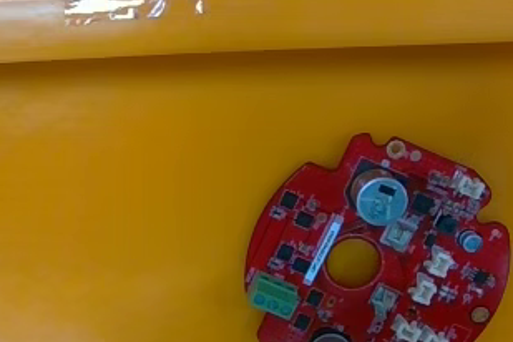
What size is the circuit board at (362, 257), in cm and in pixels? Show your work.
True size ≈ 9.0 cm
Edges: (263, 214), (491, 313)
Size in pixels = √((491 − 263)² + (313 − 214)²) = 249 px
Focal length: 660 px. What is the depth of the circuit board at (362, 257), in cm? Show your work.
Depth = focal length × true size / size in pixels = 660 × 9.0 / 249 = 23.9 cm
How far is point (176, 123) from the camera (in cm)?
22.0
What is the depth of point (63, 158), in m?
0.223
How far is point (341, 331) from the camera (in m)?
0.241
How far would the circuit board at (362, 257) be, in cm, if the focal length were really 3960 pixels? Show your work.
Depth = focal length × true size / size in pixels = 3960 × 9.0 / 249 = 143.1 cm
